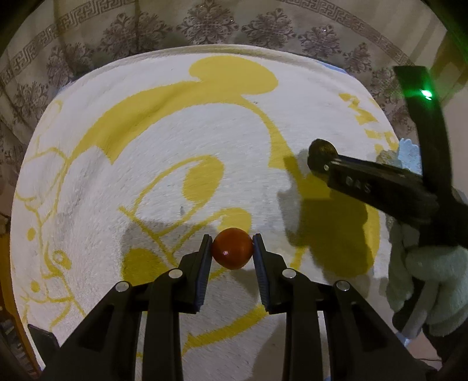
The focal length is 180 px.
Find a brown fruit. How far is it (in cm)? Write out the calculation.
Location: (233, 246)
Endpoints: (216, 236), (249, 260)
Size in the image = √((249 - 216)² + (260 - 236)²) = 41 px
True size ≈ 2.6 cm
Depth = focal length · true size / size in the image = 180 · 2.6 / 41 = 11.4 cm
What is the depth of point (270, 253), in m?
0.094
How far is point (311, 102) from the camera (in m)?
0.255
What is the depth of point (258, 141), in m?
0.213
